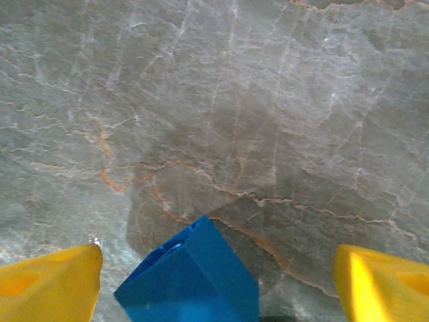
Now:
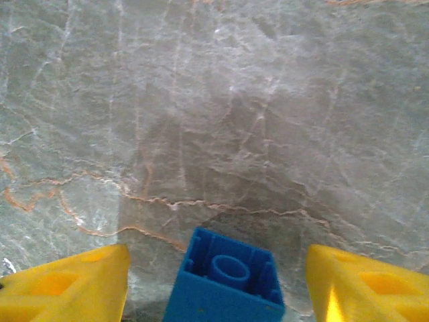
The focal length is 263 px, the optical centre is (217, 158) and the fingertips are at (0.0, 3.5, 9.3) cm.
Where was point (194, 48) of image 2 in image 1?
[302, 54]
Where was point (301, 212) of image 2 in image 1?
[388, 223]
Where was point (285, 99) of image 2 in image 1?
[386, 110]
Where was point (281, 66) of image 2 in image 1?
[386, 77]
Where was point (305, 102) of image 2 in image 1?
[406, 114]
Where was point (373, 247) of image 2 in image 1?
out of view
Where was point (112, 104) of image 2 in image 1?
[214, 99]
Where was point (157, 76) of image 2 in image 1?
[262, 77]
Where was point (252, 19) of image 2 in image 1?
[363, 30]
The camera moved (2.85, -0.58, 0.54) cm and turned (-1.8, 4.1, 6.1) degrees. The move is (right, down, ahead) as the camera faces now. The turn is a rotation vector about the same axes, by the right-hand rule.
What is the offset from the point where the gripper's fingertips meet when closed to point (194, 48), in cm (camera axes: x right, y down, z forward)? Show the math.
Same point in image 1: (302, 54)
Lens distortion: small
With the camera's turn undone = (302, 54) rotated by (1.8, -4.1, -6.1) degrees = (271, 39)
Shift in x = 271 - 194 = 77 px
Pixels from centre = 271 - 217 = 54 px
Depth = (focal length × move right - pixels from centre × move ahead) / shift = (263 × 2.85 - 54 × 0.54) / 77 = (749.55 - 29.16) / 77 = 720.39 / 77 = 9.4 cm
Right of the camera = (x - centre x) × depth / focal length = (194 - 217) × 9.4 / 263 = -0.8 cm
Down from the camera = (y - centre y) × depth / focal length = (48 - 158) × 9.4 / 263 = -3.9 cm
Offset = (right, down, depth) - fingertips = (-0.8, -3.9, 9.4) - (0.0, 3.5, 9.3) = (-0.8, -7.4, 0.1) cm
Would the fingertips close on that exact spot? no
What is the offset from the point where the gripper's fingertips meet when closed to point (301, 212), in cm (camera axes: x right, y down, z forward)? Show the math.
Same point in image 1: (388, 223)
Lens distortion: small
With the camera's turn undone = (388, 223) rotated by (1.8, -4.1, -6.1) degrees = (367, 195)
Shift in x = 367 - 301 = 66 px
Pixels from centre = 367 - 217 = 150 px
Depth = (focal length × move right - pixels from centre × move ahead) / shift = (263 × 2.85 - 150 × 0.54) / 66 = (749.55 - 81) / 66 = 668.55 / 66 = 10.1 cm
Right of the camera = (x - centre x) × depth / focal length = (301 - 217) × 10.1 / 263 = 3.2 cm
Down from the camera = (y - centre y) × depth / focal length = (212 - 158) × 10.1 / 263 = 2.1 cm
Offset = (right, down, depth) - fingertips = (3.2, 2.1, 10.1) - (0.0, 3.5, 9.3) = (3.2, -1.4, 0.8) cm
Would the fingertips close on that exact spot? maybe
